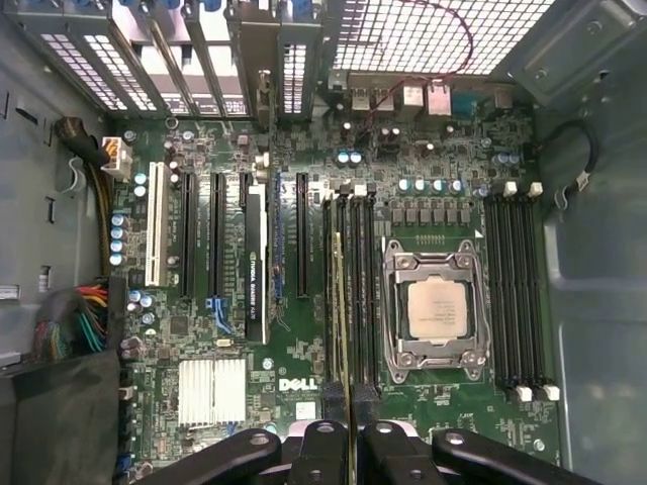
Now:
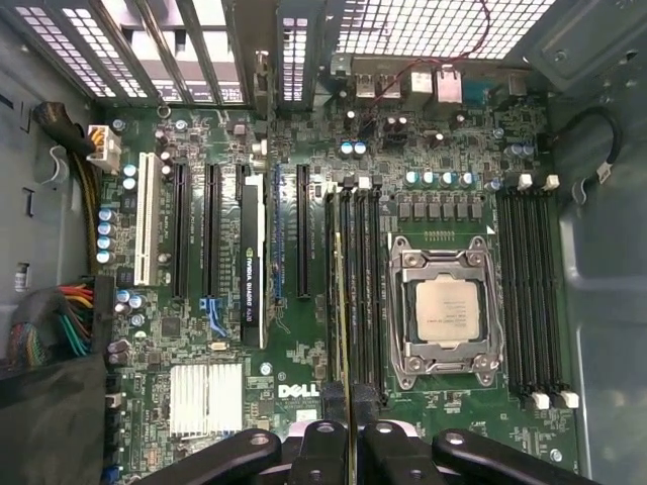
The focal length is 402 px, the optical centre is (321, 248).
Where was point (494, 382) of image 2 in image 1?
[481, 376]
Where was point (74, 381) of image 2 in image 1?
[92, 374]
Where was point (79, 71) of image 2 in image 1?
[94, 87]
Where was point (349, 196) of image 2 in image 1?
[345, 202]
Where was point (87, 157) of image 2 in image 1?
[101, 167]
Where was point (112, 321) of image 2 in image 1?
[124, 320]
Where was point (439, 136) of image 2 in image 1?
[430, 146]
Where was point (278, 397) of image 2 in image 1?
[279, 390]
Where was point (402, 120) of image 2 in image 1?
[396, 131]
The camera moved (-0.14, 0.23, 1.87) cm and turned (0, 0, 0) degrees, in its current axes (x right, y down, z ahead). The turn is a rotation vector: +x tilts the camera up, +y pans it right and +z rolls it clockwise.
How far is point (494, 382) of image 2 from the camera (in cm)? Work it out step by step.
In image 1: (481, 376)
Lens distortion: small
With the camera's turn undone = (481, 376) rotated by (0, 0, 0) degrees = (481, 376)
Parallax in x = 481 - 494 = -13 px
Pixels from centre = 481 - 321 = 160 px
Depth = (focal length × move right - pixels from centre × move ahead) / parallax = (402 × (-0.14) - 160 × 1.87) / (-13) = (-56.28 - 299.2) / (-13) = -355.48 / (-13) = 27.3 cm
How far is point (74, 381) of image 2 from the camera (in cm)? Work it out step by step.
In image 1: (92, 374)
Lens distortion: small
With the camera's turn undone = (92, 374) rotated by (0, 0, 0) degrees = (92, 374)
Parallax in x = 92 - 74 = 18 px
Pixels from centre = 92 - 321 = -229 px
Depth = (focal length × move right - pixels from centre × move ahead) / parallax = (402 × (-0.14) - (-229) × 1.87) / 18 = (-56.28 - (-428.23)) / 18 = 371.95 / 18 = 20.7 cm
